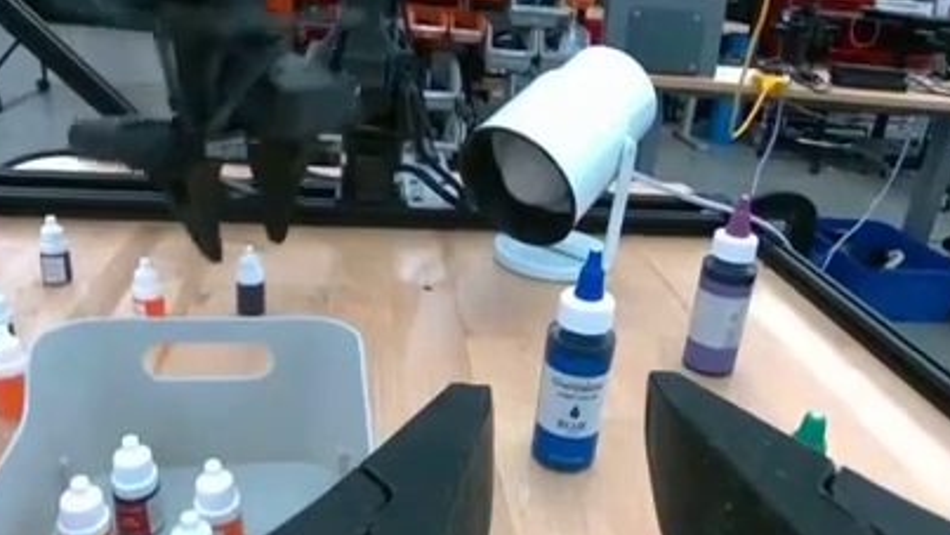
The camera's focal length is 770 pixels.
**Suppose someone rolled the white cap near (133, 467) directly at the blue bottle near (578, 340). Would it head toward the right or left of the photo?
(a) left (b) right**
(b) right

**To get the blue bottle near (578, 340) sliding away from the purple bottle near (724, 286), which side of it do I hit, right or left, camera view?
(a) right (b) left**
(a) right

**For the purple bottle near (724, 286) to come early in a sideways sweep across the picture, which side should the sweep start on, left or right?
(a) right (b) left**
(a) right

**If y coordinates were measured upward from the bottom edge of the photo, which of the purple bottle near (724, 286) or the white cap near (133, 467) would have the larger y?
(a) the white cap (b) the purple bottle**
(b) the purple bottle

**If the camera were focused on the purple bottle near (724, 286), would switching to the white cap near (133, 467) mean focusing nearer?
(a) no (b) yes**
(b) yes

